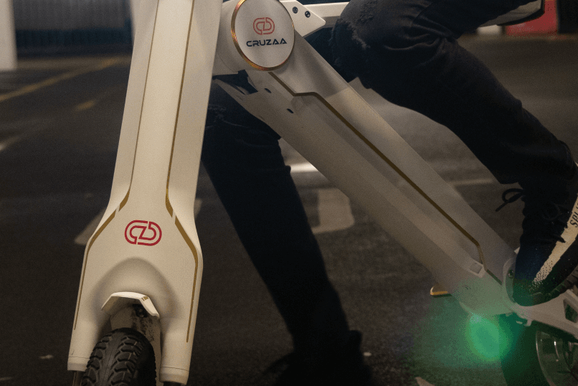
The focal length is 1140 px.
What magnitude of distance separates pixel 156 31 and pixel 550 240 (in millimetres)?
881

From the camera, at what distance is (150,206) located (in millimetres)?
1818

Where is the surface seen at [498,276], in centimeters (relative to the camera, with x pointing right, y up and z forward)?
(42, -17, 230)

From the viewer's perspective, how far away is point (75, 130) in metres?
10.1

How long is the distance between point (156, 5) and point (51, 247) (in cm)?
321

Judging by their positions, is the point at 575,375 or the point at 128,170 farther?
the point at 575,375

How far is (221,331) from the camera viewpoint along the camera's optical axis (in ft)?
11.4

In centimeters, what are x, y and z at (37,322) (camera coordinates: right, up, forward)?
(-79, -40, 367)

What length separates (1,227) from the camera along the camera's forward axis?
5.50m

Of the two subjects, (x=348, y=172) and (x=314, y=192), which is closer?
(x=348, y=172)

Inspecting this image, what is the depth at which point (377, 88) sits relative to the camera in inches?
83.7

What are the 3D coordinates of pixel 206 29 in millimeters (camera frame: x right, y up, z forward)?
(-137, 271, 1867)

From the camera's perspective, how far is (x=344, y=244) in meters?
4.67

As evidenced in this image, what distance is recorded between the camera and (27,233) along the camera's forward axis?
17.4 feet

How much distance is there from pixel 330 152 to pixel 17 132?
28.0 ft

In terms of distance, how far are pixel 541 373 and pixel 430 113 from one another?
636 millimetres

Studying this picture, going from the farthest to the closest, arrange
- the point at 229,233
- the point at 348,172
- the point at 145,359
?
the point at 229,233 → the point at 348,172 → the point at 145,359

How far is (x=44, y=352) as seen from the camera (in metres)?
3.33

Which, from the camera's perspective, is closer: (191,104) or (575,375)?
(191,104)

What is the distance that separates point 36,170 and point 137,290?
5.97 m

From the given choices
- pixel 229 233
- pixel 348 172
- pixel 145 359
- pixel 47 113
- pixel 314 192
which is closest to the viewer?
pixel 145 359

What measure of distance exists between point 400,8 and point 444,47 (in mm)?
119

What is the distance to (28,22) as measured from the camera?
30.0 m
